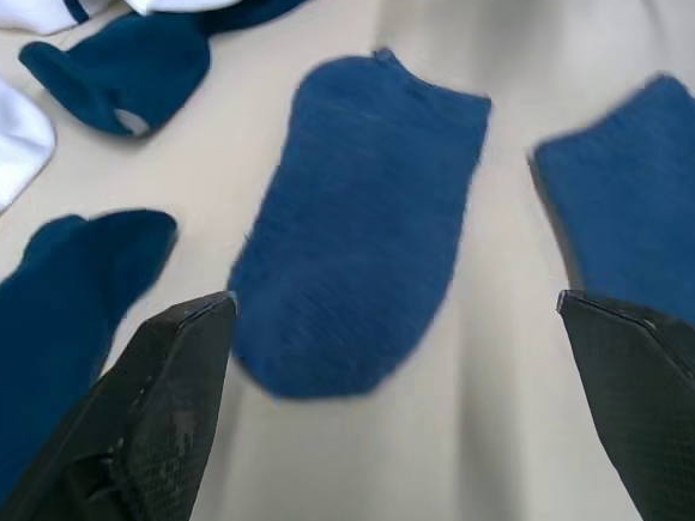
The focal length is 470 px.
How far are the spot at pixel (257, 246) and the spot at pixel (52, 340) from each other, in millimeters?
74 mm
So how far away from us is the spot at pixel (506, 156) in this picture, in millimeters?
201 mm
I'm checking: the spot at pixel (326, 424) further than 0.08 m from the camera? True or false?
True
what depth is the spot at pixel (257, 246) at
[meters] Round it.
0.18 m
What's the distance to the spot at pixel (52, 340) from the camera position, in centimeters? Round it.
15 cm
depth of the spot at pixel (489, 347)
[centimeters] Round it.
15 cm
